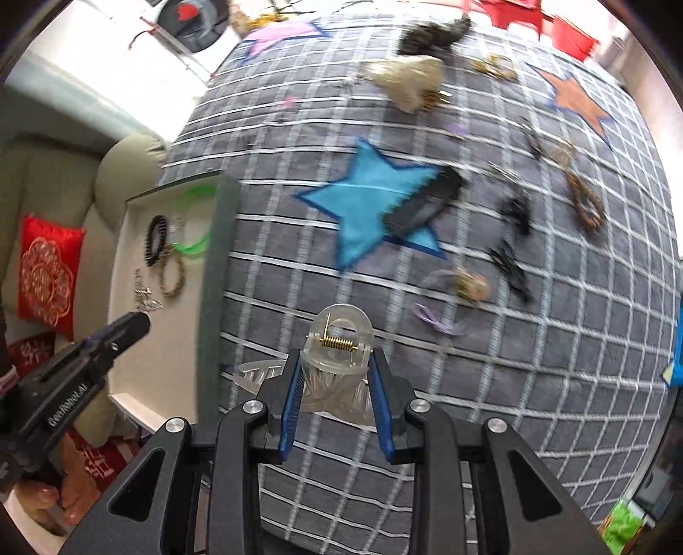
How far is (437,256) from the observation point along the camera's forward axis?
19.6cm

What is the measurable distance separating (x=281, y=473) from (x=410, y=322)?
0.19 metres

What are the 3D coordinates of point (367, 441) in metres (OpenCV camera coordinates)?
(0.028, 0.126, 0.194)

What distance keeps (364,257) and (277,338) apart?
0.335 ft

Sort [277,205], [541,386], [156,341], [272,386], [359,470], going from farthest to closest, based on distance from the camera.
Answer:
[156,341], [277,205], [359,470], [541,386], [272,386]

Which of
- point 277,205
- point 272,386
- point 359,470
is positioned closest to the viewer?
point 272,386

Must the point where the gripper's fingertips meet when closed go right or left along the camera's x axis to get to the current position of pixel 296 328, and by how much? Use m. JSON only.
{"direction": "left", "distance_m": 0.034}

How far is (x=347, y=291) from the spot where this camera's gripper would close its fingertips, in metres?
0.09

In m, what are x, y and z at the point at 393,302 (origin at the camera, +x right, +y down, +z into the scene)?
(0.046, 0.008, 0.201)

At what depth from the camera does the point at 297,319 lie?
221 mm

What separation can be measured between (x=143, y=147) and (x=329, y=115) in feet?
1.64

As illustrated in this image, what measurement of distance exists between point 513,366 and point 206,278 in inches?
10.69

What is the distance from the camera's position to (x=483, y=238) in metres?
0.19

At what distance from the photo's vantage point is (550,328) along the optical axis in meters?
0.16

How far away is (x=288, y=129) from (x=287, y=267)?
0.516ft

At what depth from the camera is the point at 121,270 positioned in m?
0.29

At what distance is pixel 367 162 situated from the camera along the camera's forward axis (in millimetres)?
219

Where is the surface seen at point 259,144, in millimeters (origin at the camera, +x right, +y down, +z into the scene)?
(-84, -166, 254)

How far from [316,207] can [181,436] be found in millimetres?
209

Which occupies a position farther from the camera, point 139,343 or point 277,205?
point 139,343

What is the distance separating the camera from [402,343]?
7.71 inches

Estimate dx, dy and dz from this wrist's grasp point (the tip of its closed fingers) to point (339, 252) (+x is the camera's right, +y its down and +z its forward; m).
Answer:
(0.003, -0.069, 0.088)

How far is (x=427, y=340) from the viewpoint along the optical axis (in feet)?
0.63

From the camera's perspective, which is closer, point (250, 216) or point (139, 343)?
point (250, 216)

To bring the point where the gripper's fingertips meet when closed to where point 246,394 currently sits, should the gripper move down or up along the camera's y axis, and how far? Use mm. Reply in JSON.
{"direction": "down", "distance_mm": 62}

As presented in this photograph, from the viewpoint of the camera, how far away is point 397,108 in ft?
0.71

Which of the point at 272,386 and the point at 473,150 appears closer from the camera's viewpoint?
the point at 272,386
